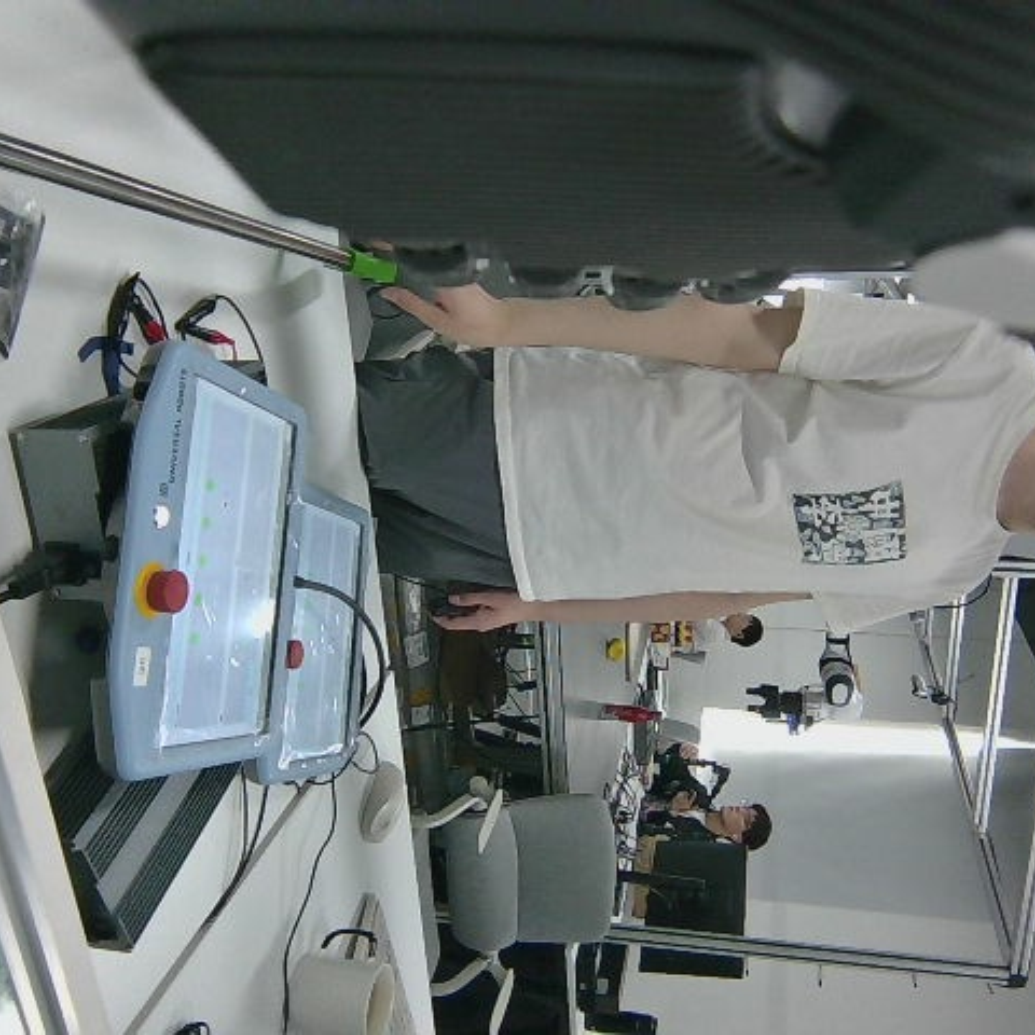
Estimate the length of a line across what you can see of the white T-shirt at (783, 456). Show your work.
True size ~ 53.7 cm
Edges: (497, 427), (999, 479)
Size in the image = sqrt((999 - 497)**2 + (479 - 427)**2) = 505 px
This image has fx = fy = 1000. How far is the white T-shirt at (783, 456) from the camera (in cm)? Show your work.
Distance = focal length * true size / size in the image = 1000 * 53.7 / 505 = 106.3 cm
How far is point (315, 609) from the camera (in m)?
0.925
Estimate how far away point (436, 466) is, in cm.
113.5
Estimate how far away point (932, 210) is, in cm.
8.5
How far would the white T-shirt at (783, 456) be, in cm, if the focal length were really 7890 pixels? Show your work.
Distance = focal length * true size / size in the image = 7890 * 53.7 / 505 = 839.0 cm
